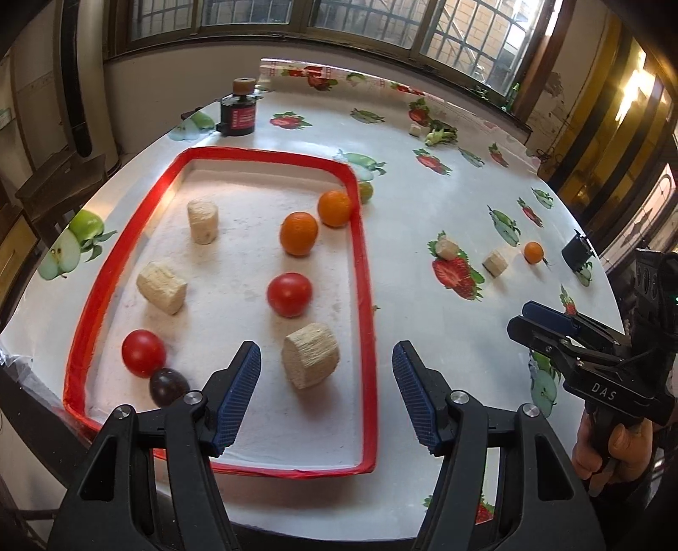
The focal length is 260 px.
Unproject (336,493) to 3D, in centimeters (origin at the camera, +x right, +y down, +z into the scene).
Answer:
(0.7, 13.9, 12.6)

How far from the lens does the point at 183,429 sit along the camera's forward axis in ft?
0.191

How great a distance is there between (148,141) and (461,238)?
2.089 meters

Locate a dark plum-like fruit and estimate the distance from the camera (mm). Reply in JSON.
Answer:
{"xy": [168, 385], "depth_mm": 123}

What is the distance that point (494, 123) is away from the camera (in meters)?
1.032

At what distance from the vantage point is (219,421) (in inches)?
2.63

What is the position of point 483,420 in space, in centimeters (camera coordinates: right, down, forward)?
(4.8, 4.4, 6.0)

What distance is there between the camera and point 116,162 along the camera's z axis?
1.337 metres

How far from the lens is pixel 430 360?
0.196m

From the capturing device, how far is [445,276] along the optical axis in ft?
0.837

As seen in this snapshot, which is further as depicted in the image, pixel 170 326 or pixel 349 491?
pixel 170 326

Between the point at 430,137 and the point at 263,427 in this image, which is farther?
the point at 430,137

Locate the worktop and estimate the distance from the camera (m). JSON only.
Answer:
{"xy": [423, 254], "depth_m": 0.267}

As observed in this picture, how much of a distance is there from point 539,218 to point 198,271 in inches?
25.55

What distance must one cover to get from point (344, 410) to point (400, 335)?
0.078 m

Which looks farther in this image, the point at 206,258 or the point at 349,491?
the point at 206,258

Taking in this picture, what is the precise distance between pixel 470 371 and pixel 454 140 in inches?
22.45

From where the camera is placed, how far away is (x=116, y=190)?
217mm

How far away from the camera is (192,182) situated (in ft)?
0.857
